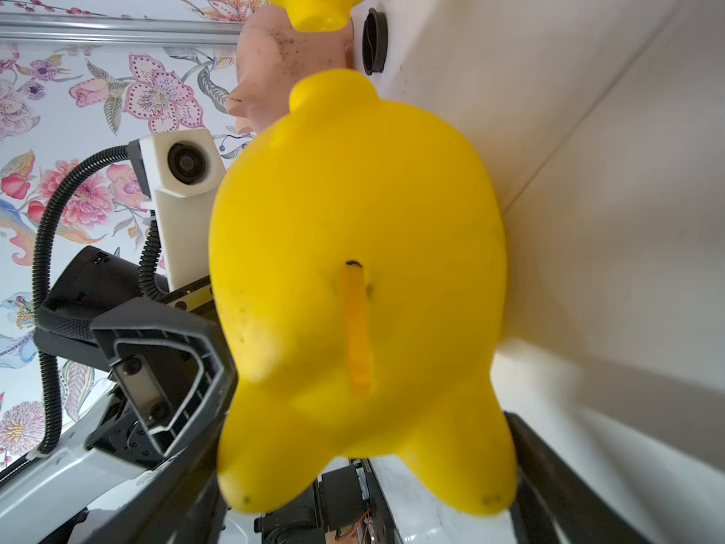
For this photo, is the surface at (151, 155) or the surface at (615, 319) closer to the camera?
surface at (615, 319)
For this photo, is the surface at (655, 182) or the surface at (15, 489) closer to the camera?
surface at (655, 182)
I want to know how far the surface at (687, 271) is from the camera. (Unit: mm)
60
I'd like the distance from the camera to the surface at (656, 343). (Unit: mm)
68
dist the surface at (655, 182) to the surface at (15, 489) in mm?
379
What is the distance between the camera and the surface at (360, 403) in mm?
79
